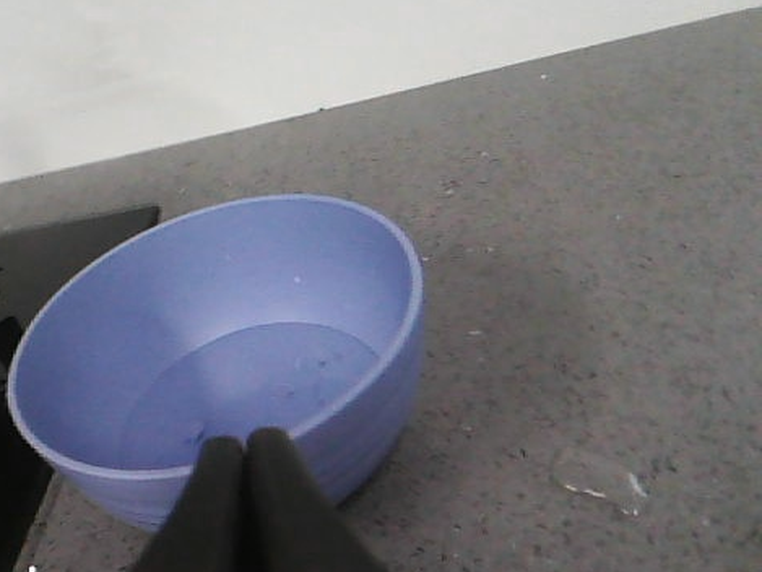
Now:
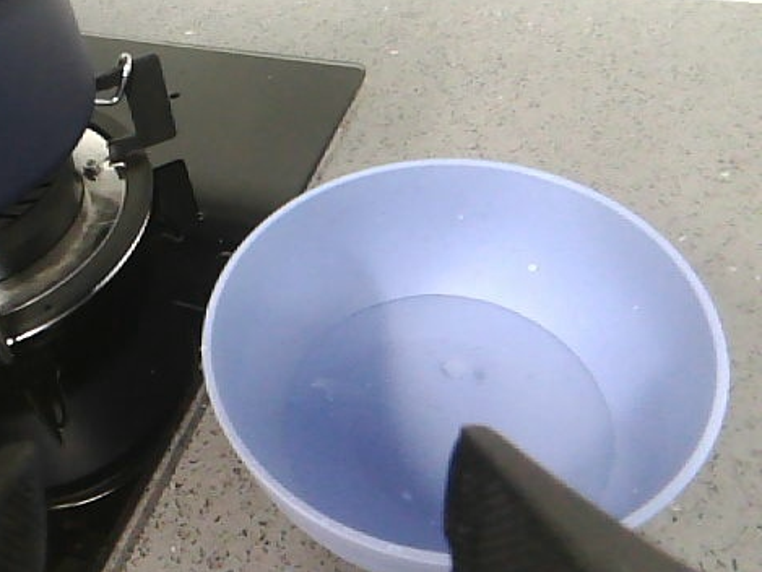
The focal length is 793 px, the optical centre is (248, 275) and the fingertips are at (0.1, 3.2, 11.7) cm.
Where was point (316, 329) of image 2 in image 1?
[135, 388]
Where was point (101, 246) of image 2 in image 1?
out of view
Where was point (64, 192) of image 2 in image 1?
out of view
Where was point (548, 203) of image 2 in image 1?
[285, 220]
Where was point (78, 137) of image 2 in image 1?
out of view
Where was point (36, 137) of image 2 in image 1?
out of view
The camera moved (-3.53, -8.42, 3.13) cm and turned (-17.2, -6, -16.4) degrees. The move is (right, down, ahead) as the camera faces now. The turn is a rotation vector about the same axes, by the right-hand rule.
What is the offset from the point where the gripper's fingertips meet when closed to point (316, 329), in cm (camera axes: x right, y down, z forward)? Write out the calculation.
Match in image 1: (135, 388)
Lens distortion: small
With the camera's turn undone = (135, 388) rotated by (17.2, 6, 16.4) degrees = (225, 126)
Shift in y = 126 - 329 = -203 px
Pixels from centre = 126 - 275 = -149 px
Depth = (focal length · move down - pixels from centre · move ahead) / shift = (793 · (-8.42) - (-149) · 3.13) / (-203) = (-6677.06 - (-466.37)) / (-203) = -6210.69 / (-203) = 30.6 cm
Right of the camera = (x - centre x) · depth / focal length = (316 - 248) · 30.6 / 793 = 2.6 cm
Down from the camera = (y - centre y) · depth / focal length = (329 - 275) · 30.6 / 793 = 2.1 cm
From the fingertips = (right, down, depth) - fingertips = (2.6, 2.1, 30.6) - (0.1, 3.2, 11.7) = (2.5, -1.1, 18.9) cm
If I closed now, would that point be between the fingertips? no
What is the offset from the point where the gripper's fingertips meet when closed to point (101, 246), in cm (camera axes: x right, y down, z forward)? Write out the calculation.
Match in image 1: out of view, so can't triangulate
Depth by eye ≈ 36.6 cm
Right of the camera = (x - centre x) · depth / focal length = (101 - 248) · 36.6 / 793 = -6.8 cm
Down from the camera = (y - centre y) · depth / focal length = (246 - 275) · 36.6 / 793 = -1.3 cm
From the fingertips = (right, down, depth) - fingertips = (-6.8, -1.3, 36.6) - (0.1, 3.2, 11.7) = (-6.9, -4.5, 24.9) cm
If I closed now, would that point be between the fingertips? no
